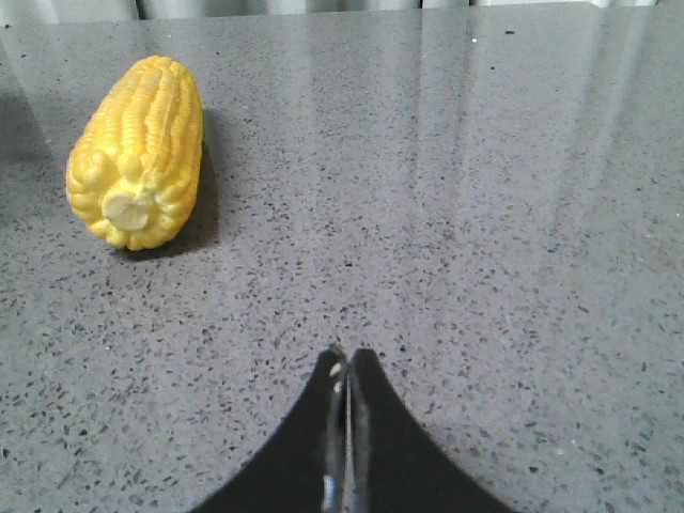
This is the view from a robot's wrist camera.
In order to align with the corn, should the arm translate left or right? left
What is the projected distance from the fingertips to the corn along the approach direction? 10.2 cm
